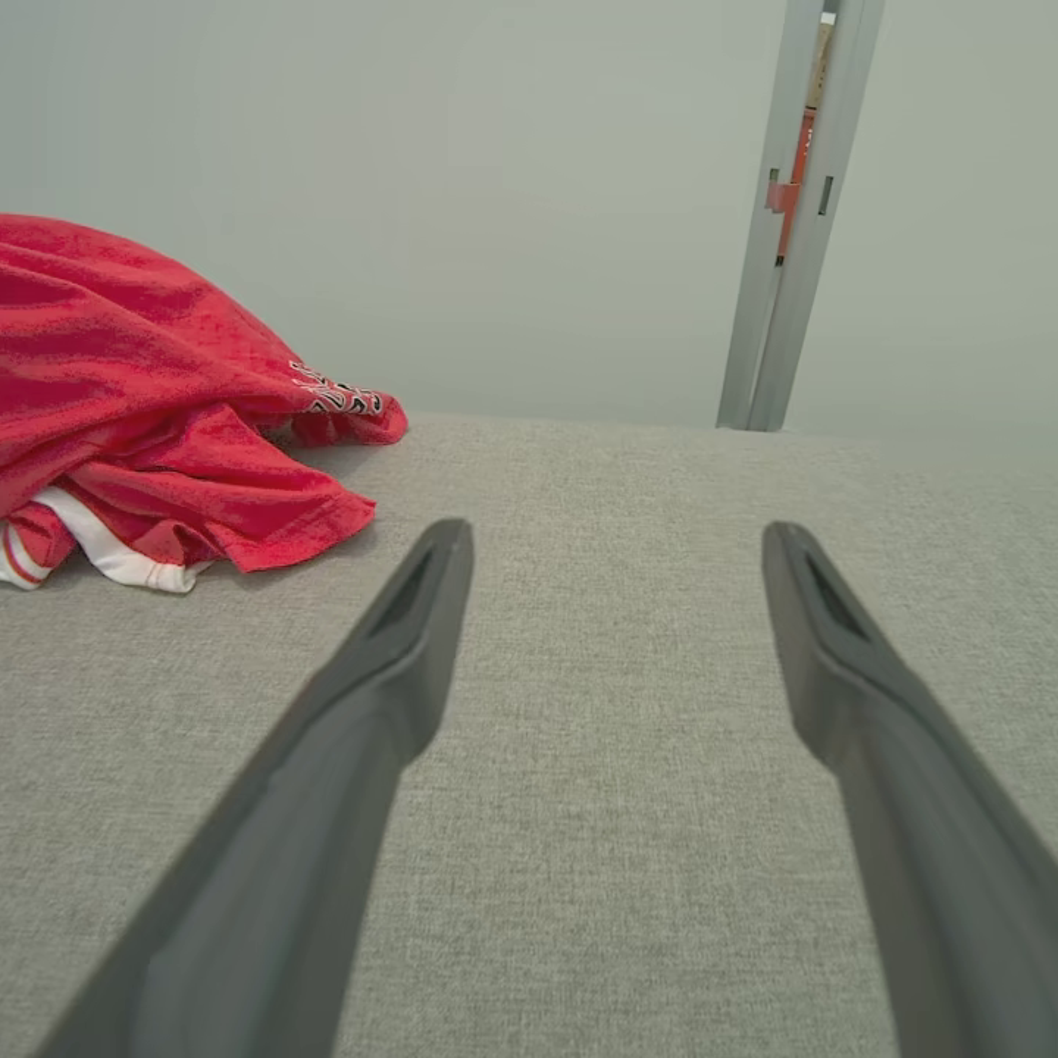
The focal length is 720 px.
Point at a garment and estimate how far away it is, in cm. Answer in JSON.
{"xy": [83, 382], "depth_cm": 26.8}
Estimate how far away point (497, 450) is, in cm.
41.8
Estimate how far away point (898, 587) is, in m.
0.32
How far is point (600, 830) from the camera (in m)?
0.21
